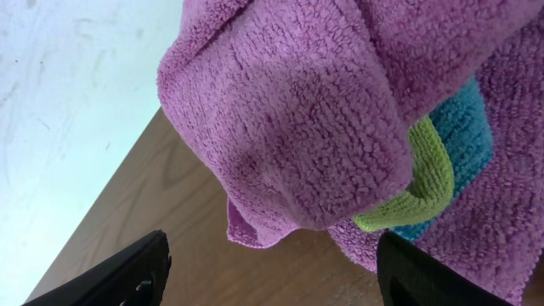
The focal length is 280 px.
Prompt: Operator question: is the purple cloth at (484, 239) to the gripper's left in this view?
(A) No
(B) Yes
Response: (A) No

